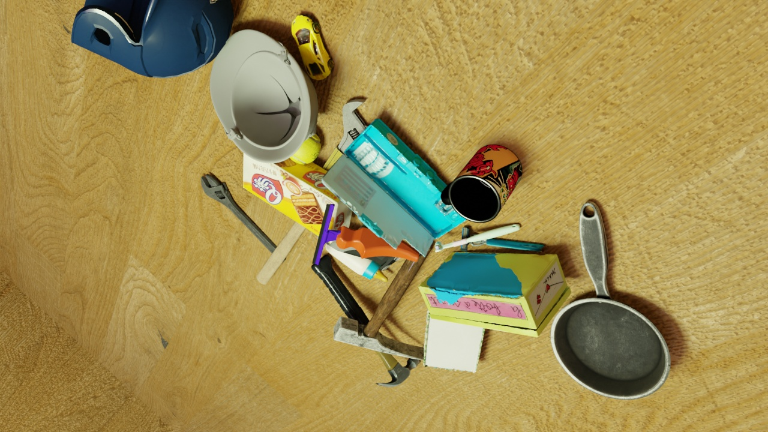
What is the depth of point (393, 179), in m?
0.867
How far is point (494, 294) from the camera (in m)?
0.881
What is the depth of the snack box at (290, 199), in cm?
106.5
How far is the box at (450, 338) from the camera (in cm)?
108.6
